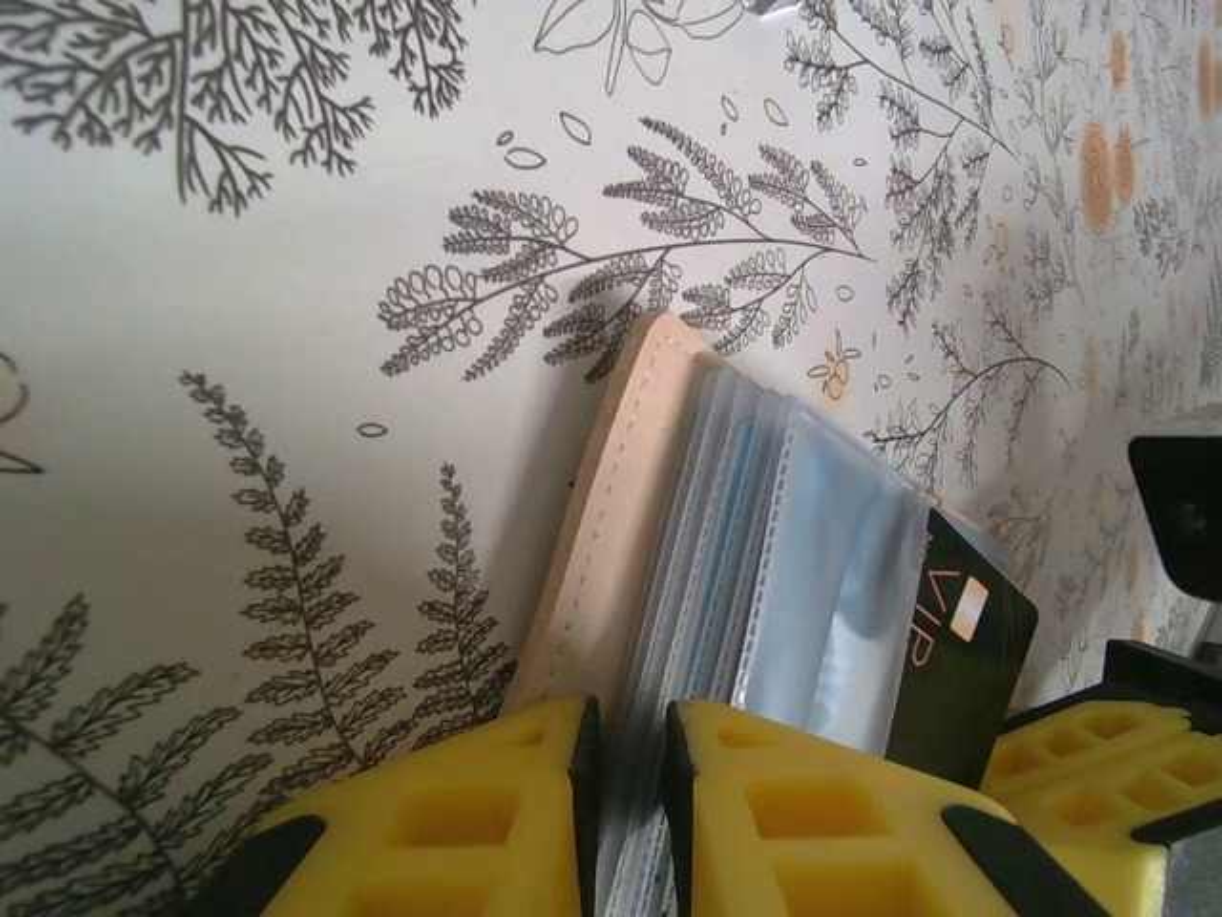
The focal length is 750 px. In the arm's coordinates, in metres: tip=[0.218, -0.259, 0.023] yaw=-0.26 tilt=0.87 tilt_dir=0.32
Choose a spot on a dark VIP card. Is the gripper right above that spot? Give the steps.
Dark VIP card: pixel (974, 621)
Where the gripper would land: (631, 732)
Offset right in the image ≈ 0.084 m
Offset up in the image ≈ 0.001 m
Image right, in the arm's axes = (cos(yaw), sin(yaw)) = (cos(-0.26), sin(-0.26)) = (0.966, -0.257)
Image up, in the arm's axes = (-sin(yaw), cos(yaw)) = (0.257, 0.966)
Move = offset right × image right + offset up × image up = 0.084 × (0.966, -0.257) + 0.001 × (0.257, 0.966) = (0.081, -0.021) m
Goal = tip + move = (0.218, -0.259) + (0.081, -0.021) = (0.299, -0.280) m
Distance to move = √(0.081² + (-0.021)²) = 0.084 m
Lined up (within 0.02 m)? 0.084 ≥ 0.02, so no
